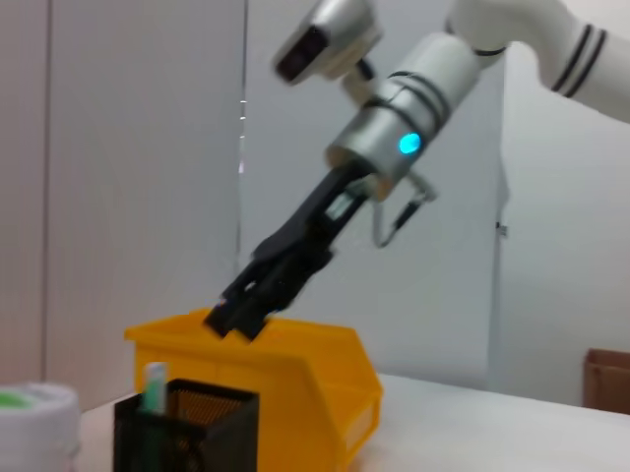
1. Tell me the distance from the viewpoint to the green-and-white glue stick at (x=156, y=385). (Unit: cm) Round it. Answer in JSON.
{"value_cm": 40}
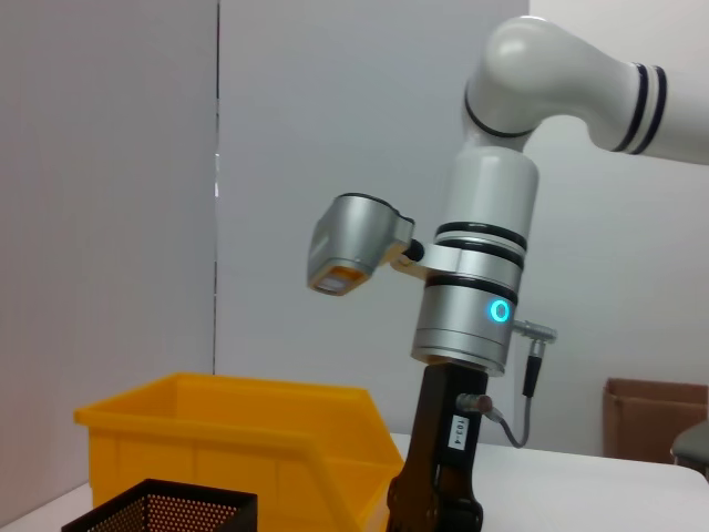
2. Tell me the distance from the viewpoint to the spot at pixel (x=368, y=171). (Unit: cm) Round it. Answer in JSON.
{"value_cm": 86}
